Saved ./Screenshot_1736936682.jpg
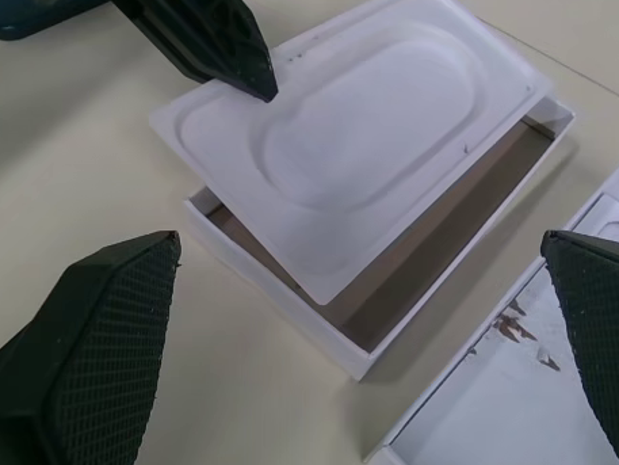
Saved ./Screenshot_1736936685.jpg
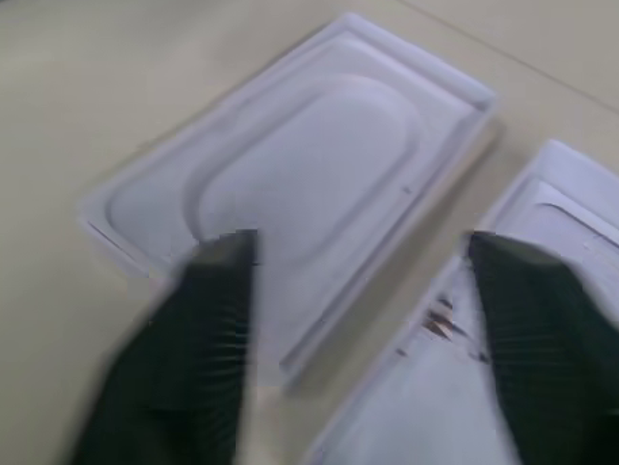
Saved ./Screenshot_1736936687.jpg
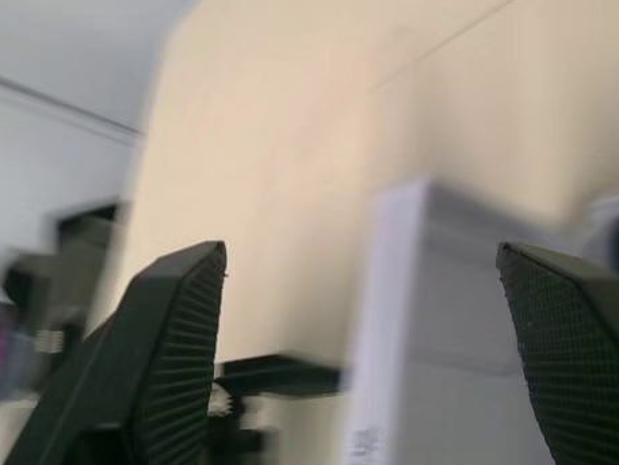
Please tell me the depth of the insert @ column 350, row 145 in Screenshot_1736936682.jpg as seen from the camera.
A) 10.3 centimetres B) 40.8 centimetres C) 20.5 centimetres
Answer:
C)
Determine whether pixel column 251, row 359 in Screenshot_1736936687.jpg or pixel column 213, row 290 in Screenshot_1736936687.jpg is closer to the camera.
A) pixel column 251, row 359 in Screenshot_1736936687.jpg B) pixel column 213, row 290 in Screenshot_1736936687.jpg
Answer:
B)
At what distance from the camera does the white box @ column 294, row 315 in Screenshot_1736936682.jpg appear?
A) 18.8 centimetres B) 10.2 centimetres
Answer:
A)
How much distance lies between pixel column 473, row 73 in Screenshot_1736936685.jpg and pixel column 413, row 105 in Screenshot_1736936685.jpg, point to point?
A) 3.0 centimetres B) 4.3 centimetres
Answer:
B)
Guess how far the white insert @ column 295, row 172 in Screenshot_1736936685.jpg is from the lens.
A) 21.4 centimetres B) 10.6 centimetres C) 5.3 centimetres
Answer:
A)
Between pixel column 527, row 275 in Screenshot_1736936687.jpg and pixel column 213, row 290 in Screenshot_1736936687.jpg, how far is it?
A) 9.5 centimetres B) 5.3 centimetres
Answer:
B)
